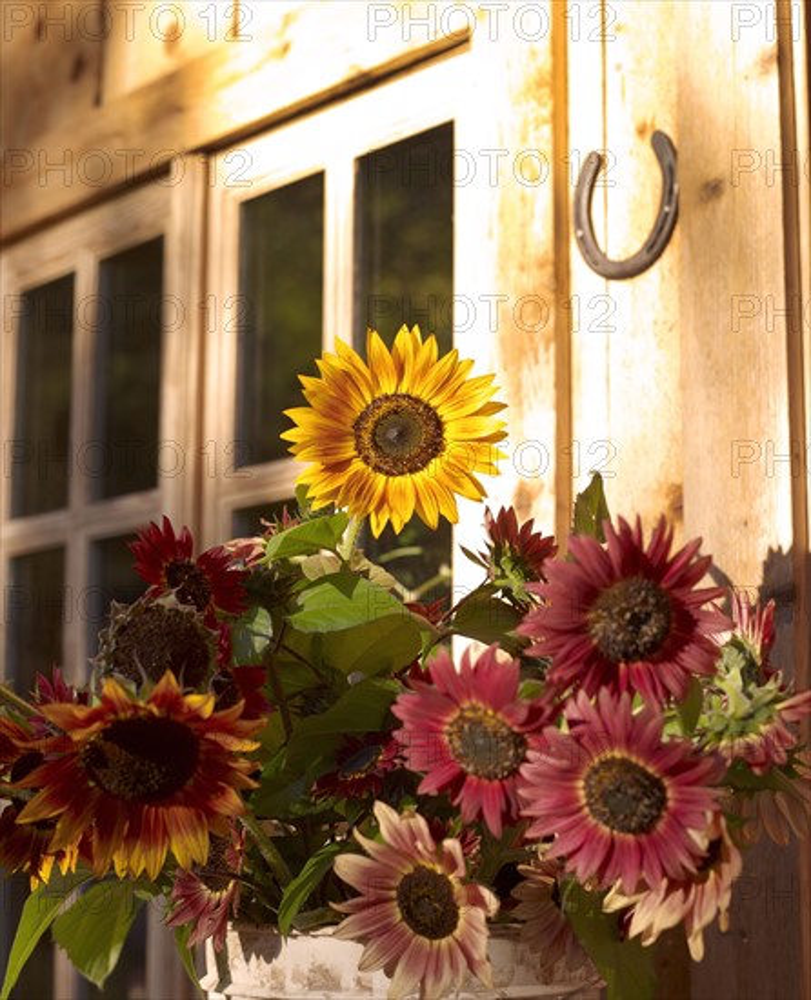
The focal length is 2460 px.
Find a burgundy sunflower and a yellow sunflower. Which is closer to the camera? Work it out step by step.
Burgundy sunflower: pixel (142, 777), depth ≈ 135.4 cm
Yellow sunflower: pixel (397, 431), depth ≈ 149.0 cm
Compare the depths: 135.4 < 149.0
Closer: burgundy sunflower
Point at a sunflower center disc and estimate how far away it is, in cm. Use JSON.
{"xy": [142, 759], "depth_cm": 135.3}
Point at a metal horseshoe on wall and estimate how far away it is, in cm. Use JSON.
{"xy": [657, 230], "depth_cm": 191.9}
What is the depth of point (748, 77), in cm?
185.8
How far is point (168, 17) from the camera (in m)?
2.588
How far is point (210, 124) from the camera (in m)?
2.446
